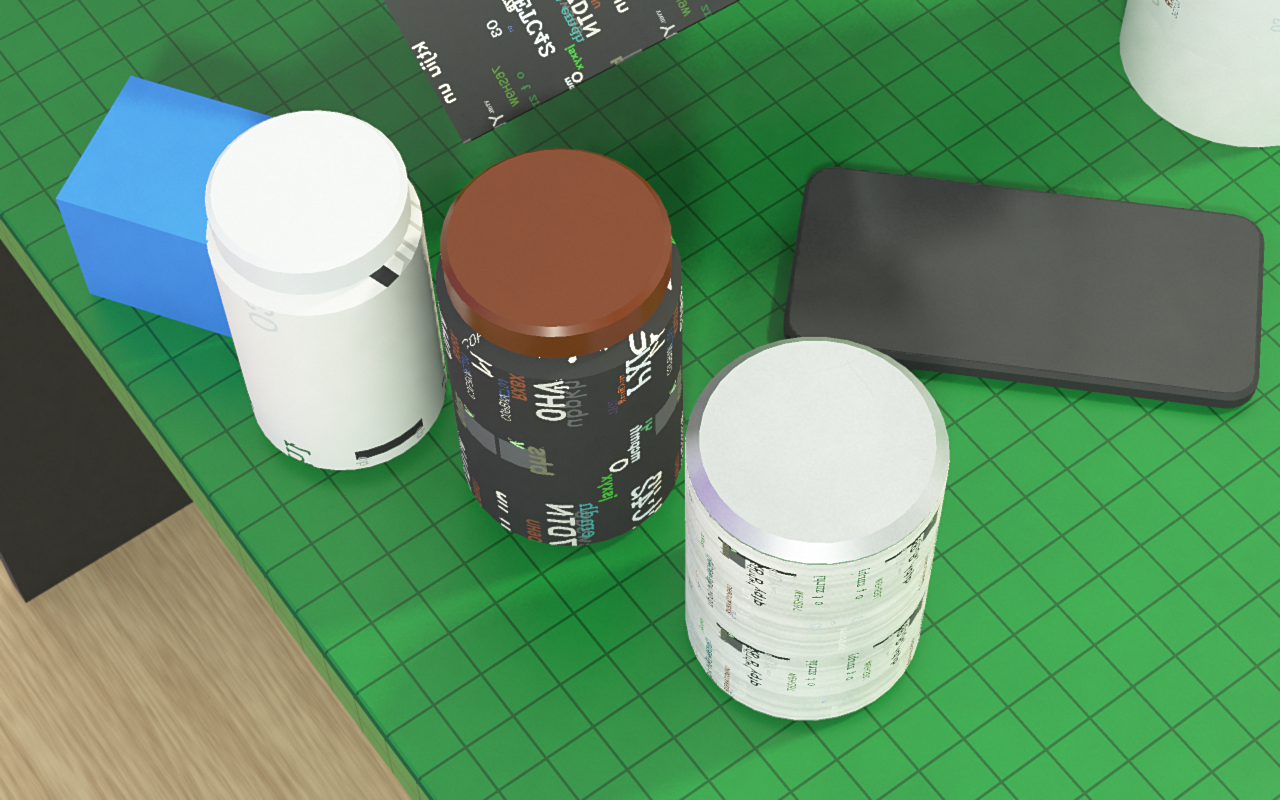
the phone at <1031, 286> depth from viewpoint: 0.842 m
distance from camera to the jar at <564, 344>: 0.701 m
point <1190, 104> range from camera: 0.874 m
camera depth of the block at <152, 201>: 0.809 m
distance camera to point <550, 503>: 0.772 m
